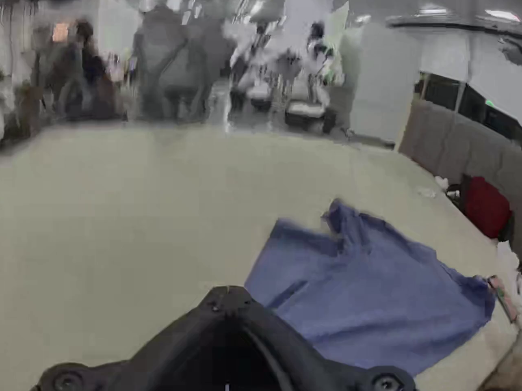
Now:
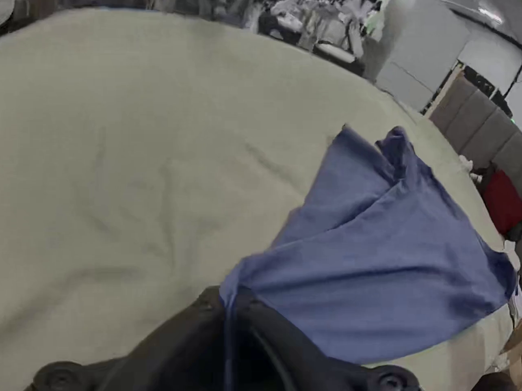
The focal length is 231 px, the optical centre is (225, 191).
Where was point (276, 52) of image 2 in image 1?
[233, 145]
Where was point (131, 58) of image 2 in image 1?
[106, 189]
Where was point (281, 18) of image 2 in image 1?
[251, 89]
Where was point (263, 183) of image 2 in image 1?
[205, 291]
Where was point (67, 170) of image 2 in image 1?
[71, 298]
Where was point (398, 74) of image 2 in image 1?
[368, 109]
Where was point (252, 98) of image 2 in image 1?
[203, 212]
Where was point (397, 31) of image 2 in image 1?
[357, 68]
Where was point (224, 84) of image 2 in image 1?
[180, 203]
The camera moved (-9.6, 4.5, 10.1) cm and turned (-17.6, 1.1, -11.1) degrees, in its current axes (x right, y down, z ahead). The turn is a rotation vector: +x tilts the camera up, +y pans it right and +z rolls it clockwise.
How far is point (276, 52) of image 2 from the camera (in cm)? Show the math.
Same point in image 1: (233, 145)
Lens distortion: too large to triangulate
Estimated depth ≈ 65.5 cm
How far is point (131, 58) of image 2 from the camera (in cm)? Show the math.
Same point in image 1: (106, 189)
Lens distortion: too large to triangulate
Estimated depth ≈ 38.5 cm
